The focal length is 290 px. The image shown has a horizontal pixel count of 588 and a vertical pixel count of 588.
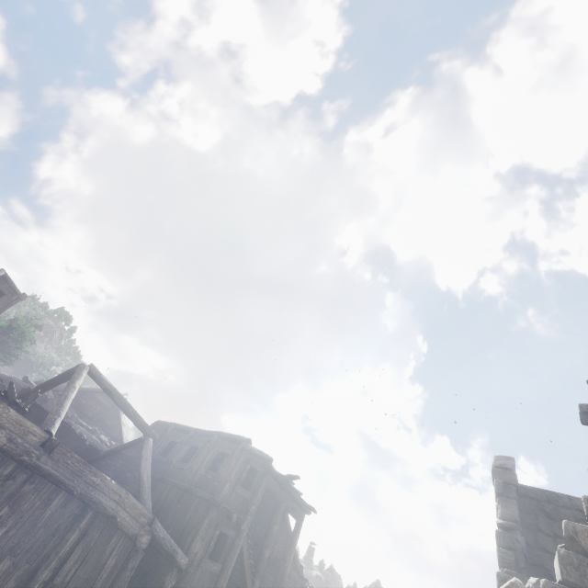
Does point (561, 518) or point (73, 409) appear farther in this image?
point (73, 409)

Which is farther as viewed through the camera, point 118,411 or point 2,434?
point 118,411

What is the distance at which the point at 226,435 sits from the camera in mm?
16094

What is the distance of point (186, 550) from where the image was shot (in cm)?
1189

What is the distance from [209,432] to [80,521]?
8335 millimetres

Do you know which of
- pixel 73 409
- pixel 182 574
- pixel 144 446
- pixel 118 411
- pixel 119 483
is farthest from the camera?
pixel 118 411

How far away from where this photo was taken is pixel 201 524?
41.1 feet

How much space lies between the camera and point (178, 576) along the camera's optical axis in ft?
36.8

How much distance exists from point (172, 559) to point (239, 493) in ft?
12.7

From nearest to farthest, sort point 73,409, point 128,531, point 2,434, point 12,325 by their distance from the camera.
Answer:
point 2,434
point 128,531
point 73,409
point 12,325

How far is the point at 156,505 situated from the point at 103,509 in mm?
6169

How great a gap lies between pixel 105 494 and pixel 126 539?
172 cm

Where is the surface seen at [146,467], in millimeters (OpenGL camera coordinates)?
(-6434, -7557, -12828)

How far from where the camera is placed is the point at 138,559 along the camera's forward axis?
9.75 m

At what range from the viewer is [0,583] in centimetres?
743

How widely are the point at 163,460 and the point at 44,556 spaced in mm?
8869

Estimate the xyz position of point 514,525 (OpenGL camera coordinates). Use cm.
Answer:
(537, -563, -714)

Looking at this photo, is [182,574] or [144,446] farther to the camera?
[144,446]

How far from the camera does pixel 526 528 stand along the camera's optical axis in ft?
27.5

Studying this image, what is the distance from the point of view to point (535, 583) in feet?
13.2

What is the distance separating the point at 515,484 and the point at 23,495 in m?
13.4

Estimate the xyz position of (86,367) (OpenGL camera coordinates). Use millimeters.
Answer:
(-9502, -3392, -13484)

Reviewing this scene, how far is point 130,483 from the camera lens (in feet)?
40.8
